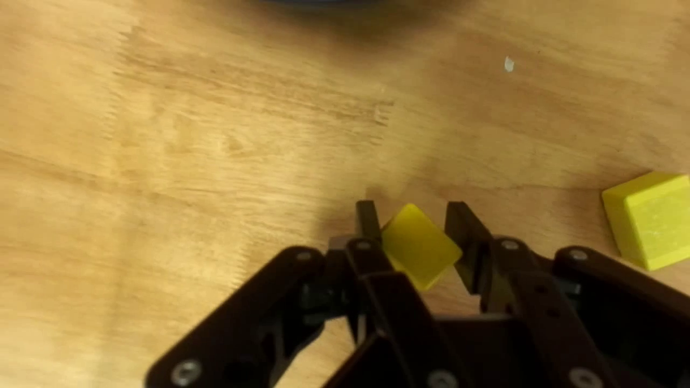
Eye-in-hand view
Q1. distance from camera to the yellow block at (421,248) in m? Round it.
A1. 0.15 m.

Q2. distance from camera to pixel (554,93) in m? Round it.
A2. 0.19 m.

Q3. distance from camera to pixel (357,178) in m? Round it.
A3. 0.20 m.

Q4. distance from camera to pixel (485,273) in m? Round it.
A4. 0.13 m.

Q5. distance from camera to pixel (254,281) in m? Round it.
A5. 0.11 m.

